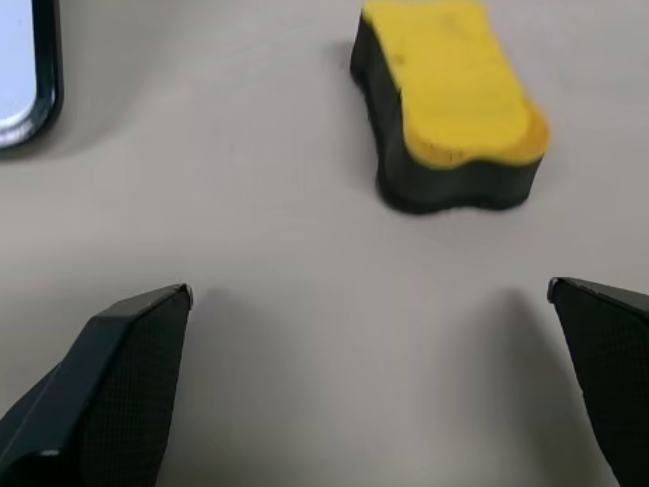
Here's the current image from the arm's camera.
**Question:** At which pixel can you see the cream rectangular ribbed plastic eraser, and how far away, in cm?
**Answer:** can't see any cream rectangular ribbed plastic eraser

**Question:** Give the depth of the eraser relative to the camera. Measure in cm.
**Answer:** 11.6 centimetres

